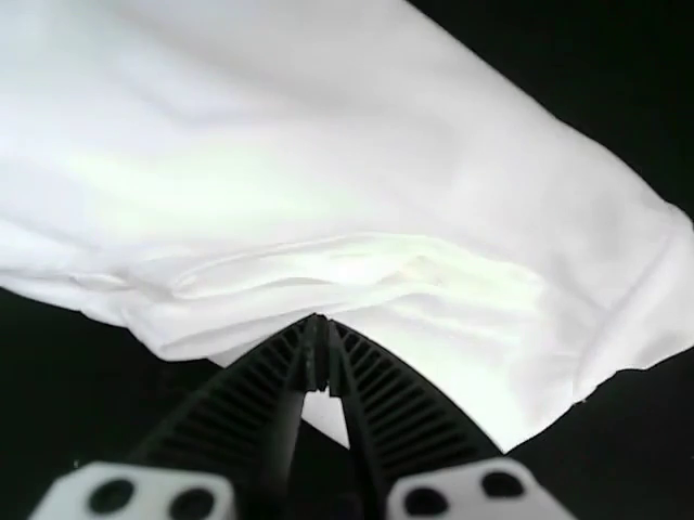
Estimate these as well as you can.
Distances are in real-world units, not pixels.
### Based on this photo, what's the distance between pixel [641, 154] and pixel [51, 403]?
~24.0 cm.

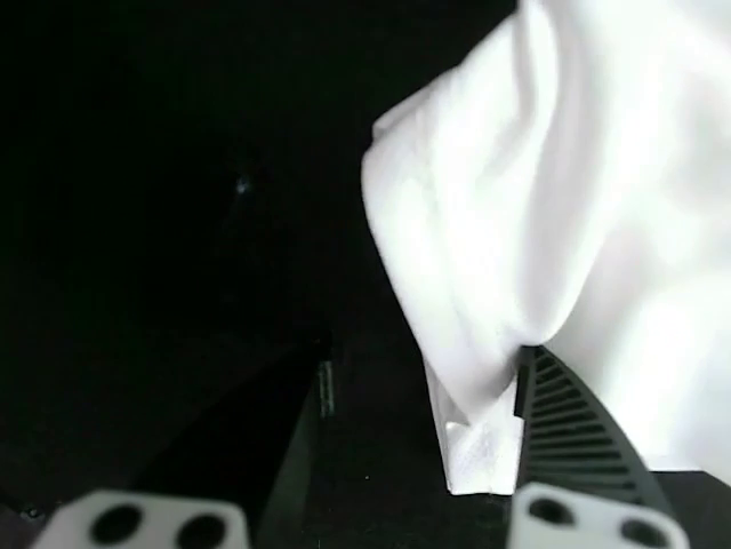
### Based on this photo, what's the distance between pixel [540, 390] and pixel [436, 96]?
~6.2 cm.

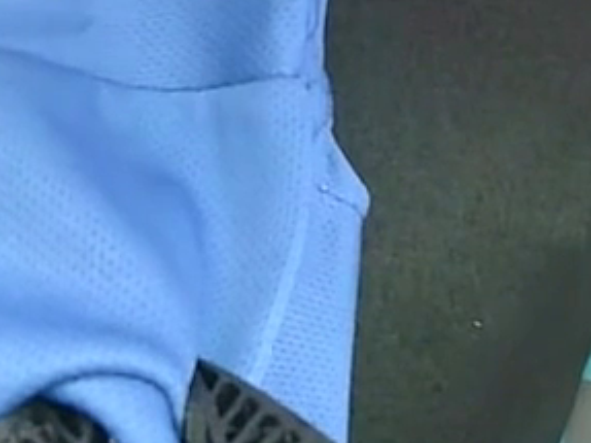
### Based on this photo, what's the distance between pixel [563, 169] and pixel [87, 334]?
~11.2 cm.

